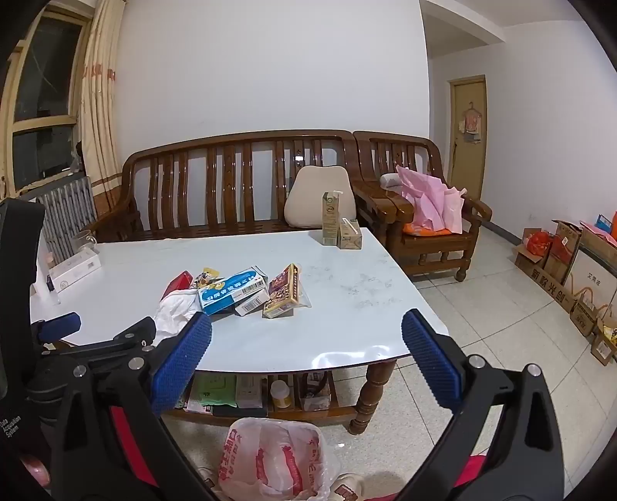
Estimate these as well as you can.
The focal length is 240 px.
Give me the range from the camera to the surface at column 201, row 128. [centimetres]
134.4 cm
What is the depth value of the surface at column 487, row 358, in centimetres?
75.9 cm
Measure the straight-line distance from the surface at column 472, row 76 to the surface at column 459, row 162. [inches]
50.0 in
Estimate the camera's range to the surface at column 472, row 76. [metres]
1.802 m
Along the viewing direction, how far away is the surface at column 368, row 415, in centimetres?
50.5 cm
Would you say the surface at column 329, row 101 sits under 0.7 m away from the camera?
no
